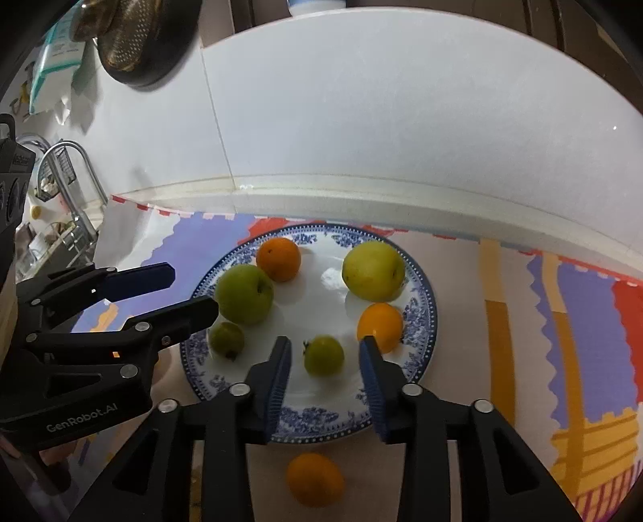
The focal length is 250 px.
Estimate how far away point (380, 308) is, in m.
0.164
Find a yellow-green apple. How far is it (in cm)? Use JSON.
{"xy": [372, 270], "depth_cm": 17.7}
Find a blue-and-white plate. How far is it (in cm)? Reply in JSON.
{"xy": [422, 321], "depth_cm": 17.3}
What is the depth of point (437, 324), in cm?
16.6
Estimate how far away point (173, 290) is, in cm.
24.0
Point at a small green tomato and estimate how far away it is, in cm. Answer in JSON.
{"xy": [226, 341], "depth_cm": 16.9}
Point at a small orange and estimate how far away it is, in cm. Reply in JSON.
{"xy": [380, 326], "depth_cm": 15.7}
